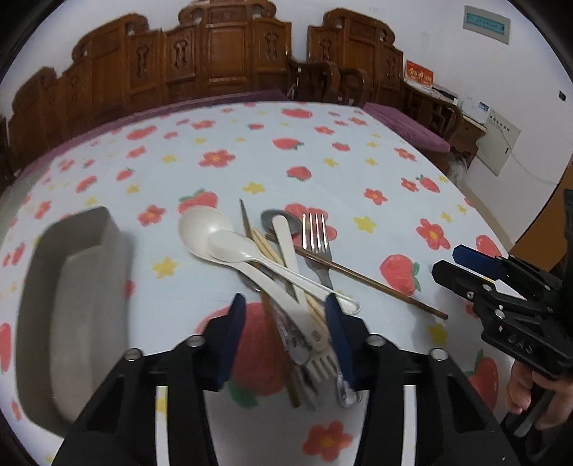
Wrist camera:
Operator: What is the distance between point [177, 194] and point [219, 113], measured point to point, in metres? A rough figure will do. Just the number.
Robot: 0.32
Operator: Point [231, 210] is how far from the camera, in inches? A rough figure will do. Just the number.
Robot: 10
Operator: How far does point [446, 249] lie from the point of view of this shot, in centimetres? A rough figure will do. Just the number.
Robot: 24
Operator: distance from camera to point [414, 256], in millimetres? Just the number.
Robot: 225
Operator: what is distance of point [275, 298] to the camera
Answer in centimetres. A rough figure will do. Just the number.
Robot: 17
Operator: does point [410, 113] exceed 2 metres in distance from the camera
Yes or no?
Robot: no
